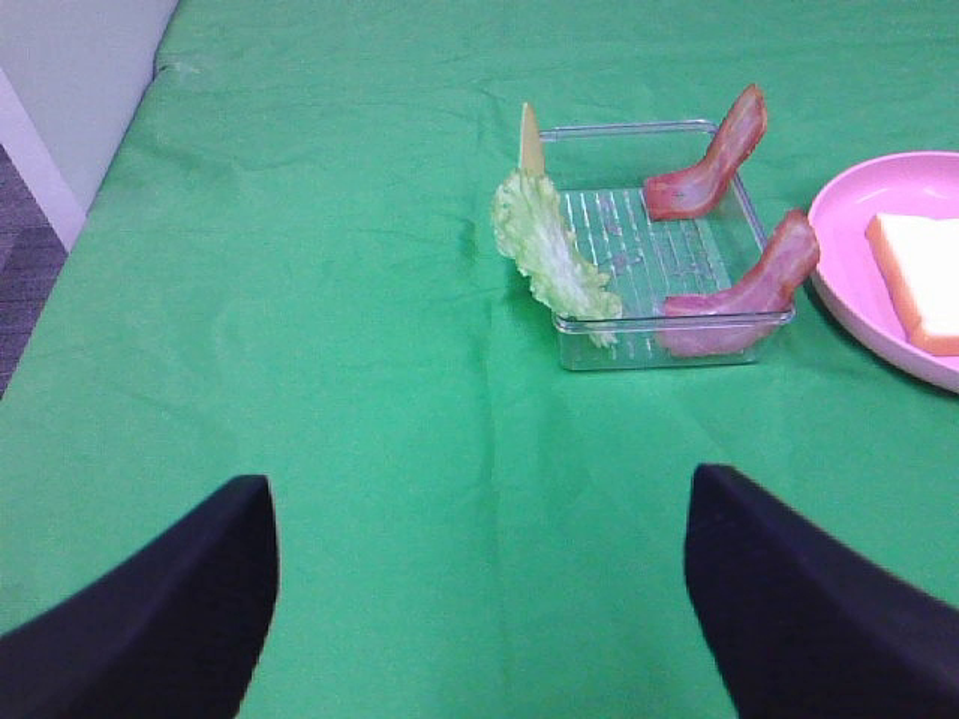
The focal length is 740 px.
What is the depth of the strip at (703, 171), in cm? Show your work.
Physical span: about 10.6 cm
Edges: (652, 219), (766, 113)
Span in the image = sqrt((766 - 652)^2 + (219 - 113)^2) = 156 px
Depth = focal length * physical span / span in the image = 740 * 10.6 / 156 = 50.3 cm
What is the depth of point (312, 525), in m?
0.39
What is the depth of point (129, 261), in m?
0.53
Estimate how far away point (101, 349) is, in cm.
47.2
